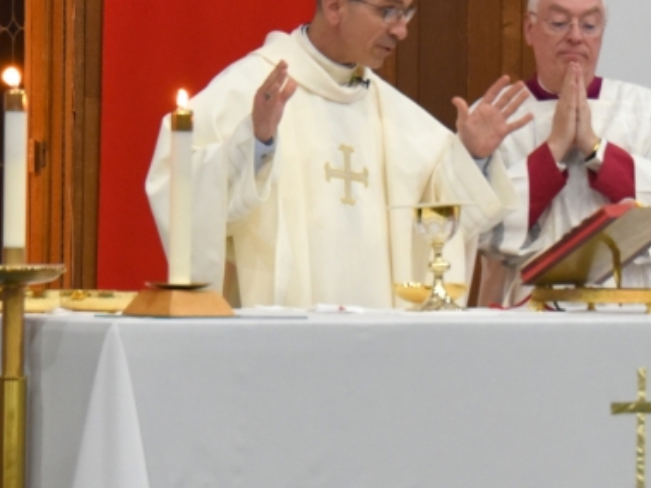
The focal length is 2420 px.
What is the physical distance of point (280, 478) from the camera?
13.0 ft

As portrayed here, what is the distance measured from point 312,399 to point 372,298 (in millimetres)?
1464

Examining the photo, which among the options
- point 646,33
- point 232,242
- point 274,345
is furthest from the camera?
point 646,33

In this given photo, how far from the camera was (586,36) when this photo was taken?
5967 mm

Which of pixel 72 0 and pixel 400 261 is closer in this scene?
pixel 400 261

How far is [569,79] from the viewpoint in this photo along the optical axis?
582cm

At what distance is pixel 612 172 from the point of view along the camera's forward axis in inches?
236

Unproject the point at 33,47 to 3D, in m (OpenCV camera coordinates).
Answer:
(-0.83, -0.56, 6.93)

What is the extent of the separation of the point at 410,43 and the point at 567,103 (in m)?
1.70

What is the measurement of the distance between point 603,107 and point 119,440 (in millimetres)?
2897

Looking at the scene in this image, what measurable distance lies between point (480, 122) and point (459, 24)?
2349 millimetres

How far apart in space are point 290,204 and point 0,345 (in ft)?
4.90

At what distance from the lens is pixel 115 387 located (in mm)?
3780

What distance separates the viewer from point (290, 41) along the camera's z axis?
18.3ft

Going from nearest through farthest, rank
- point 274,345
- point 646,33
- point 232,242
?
point 274,345 → point 232,242 → point 646,33

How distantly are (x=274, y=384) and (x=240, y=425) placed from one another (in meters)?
0.09

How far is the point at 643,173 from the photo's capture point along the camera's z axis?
608 centimetres

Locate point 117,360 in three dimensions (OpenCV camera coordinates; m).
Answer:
(-0.32, 0.18, 3.78)

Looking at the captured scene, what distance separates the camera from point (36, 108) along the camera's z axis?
6.93m

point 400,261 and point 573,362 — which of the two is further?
point 400,261

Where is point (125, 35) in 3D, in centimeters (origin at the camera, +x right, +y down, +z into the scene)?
(-56, -58, 680)

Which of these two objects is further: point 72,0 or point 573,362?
point 72,0

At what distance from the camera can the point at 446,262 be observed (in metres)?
5.02
